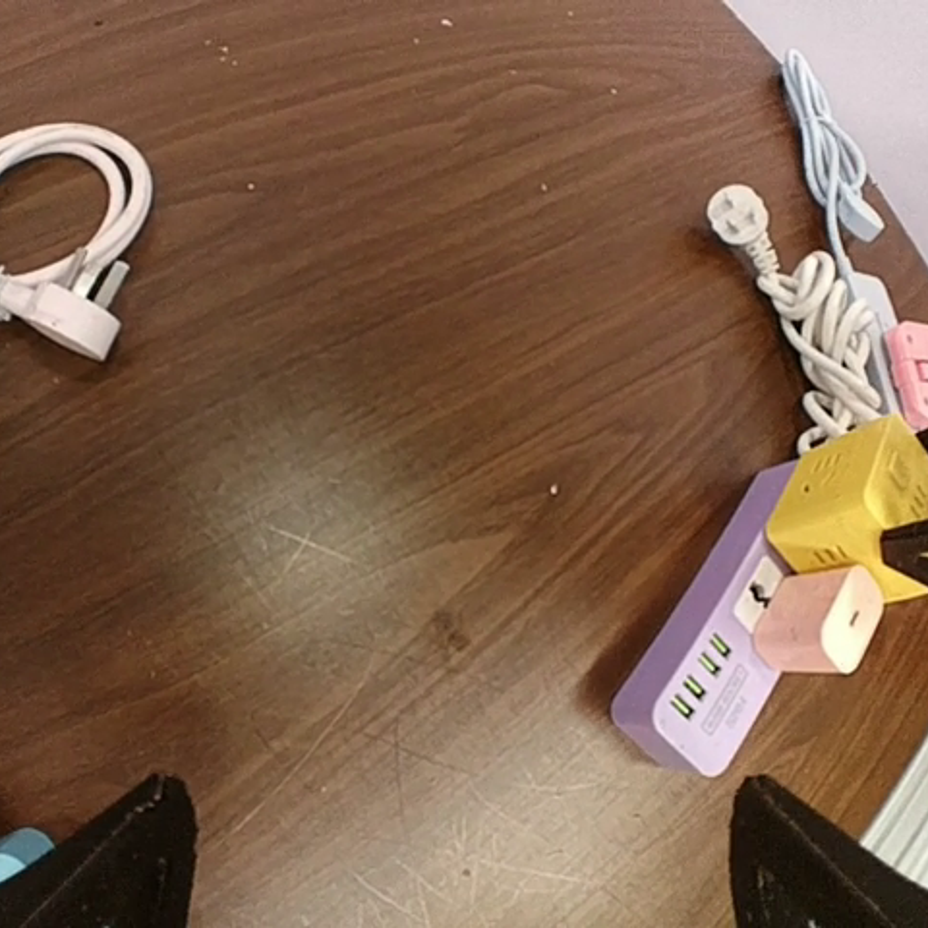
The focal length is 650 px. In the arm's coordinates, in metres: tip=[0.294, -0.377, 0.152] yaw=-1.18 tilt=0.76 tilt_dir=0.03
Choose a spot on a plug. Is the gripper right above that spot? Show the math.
Plug: at (20, 849)
Where the gripper would land: (337, 730)
Error right in the image ~ -0.113 m
Error up in the image ~ -0.048 m
Image right, in the arm's axes = (cos(yaw), sin(yaw)) = (cos(-1.18), sin(-1.18)) = (0.381, -0.925)
Image up, in the arm's axes = (-sin(yaw), cos(yaw)) = (0.925, 0.381)
Move = error right * image right + error up * image up = -0.113 * (0.381, -0.925) + (-0.048) * (0.925, 0.381) = (-0.087, 0.086) m
New position = tip + move = (0.294, -0.377) + (-0.087, 0.086) = (0.207, -0.291) m
Distance to move = sqrt((-0.087)**2 + 0.086**2) = 0.122 m
Lined up (within 0.02 m)? 0.122 >= 0.02, so no
